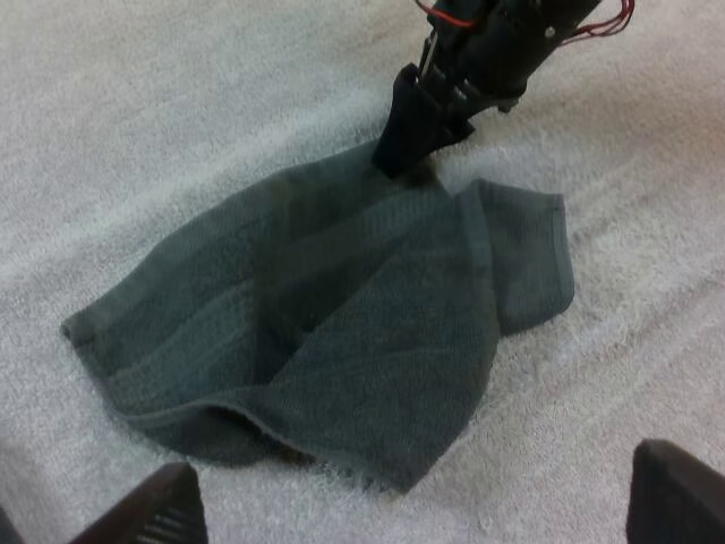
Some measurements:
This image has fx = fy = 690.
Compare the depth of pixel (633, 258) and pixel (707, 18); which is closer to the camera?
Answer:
pixel (633, 258)
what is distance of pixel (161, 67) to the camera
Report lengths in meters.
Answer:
0.441
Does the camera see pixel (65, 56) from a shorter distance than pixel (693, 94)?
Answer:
yes
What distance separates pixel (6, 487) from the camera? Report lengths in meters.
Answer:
0.331
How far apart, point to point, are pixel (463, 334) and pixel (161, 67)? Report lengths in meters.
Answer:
0.254
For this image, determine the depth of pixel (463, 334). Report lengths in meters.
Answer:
0.400
